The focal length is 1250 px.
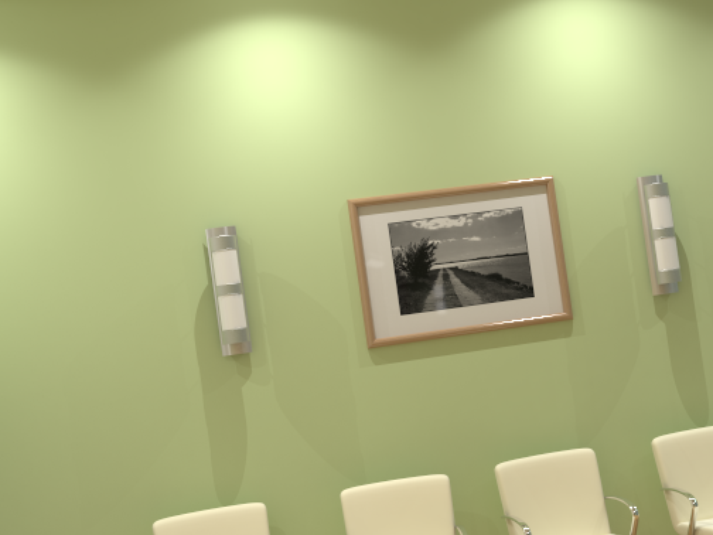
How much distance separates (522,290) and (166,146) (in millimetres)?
1779

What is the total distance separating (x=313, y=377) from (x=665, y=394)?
1708 millimetres

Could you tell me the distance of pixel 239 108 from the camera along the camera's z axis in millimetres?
5853

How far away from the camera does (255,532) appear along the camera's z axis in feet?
18.2

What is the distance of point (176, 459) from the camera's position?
5.72 metres

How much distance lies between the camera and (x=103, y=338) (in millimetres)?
5715

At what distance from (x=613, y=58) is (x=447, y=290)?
4.63ft

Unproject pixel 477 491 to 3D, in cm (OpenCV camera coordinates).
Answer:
(57, 105, 585)

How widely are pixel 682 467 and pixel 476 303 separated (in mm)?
1239

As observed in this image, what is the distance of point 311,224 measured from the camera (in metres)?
5.85

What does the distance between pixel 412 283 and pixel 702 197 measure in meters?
1.51

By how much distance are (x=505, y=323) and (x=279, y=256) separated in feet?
3.62

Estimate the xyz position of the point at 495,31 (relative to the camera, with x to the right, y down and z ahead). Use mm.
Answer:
(670, -1132, 6010)

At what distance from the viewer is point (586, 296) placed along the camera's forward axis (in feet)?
19.6

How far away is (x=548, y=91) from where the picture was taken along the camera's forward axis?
6.02 m

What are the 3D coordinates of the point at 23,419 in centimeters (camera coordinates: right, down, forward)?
(-145, 67, 566)

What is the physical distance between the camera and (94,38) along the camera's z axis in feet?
19.0

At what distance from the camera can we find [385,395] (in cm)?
584
